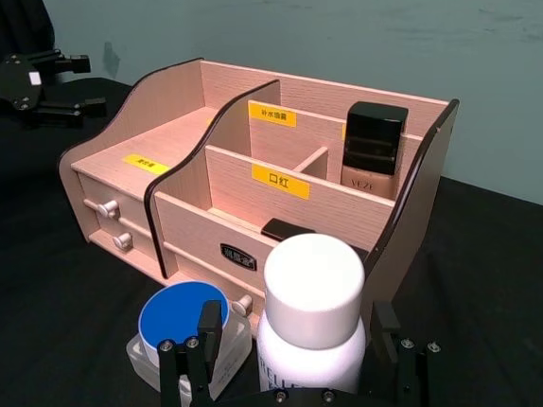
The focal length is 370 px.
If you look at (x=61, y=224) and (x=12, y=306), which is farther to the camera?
(x=61, y=224)

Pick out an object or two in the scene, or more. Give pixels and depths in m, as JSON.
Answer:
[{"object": "table", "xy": [55, 279], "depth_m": 0.329}, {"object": "upright bottle", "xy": [311, 292], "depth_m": 0.132}, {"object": "box", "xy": [234, 180], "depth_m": 0.300}, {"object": "jar", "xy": [183, 316], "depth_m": 0.224}]

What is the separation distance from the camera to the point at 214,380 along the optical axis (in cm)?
22.3

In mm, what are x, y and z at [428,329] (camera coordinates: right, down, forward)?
(115, 93, 273)

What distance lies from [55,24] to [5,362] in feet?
2.94

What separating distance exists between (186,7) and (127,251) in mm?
450

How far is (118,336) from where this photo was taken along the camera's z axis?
27.9 centimetres

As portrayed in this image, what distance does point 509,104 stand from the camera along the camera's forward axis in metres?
0.39

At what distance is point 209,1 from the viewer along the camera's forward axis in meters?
0.57

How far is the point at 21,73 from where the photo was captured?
1.185 feet

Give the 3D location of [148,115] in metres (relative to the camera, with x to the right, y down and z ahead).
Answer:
(-0.125, -0.090, 0.381)

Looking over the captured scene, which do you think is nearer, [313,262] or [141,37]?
[313,262]

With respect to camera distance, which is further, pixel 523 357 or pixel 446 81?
pixel 446 81

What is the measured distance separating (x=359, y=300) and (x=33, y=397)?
9.02 inches

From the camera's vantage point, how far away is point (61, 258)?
35.0 centimetres

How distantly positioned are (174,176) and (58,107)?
158 mm

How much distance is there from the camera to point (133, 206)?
302 millimetres

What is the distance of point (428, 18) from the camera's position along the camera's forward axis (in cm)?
39.7
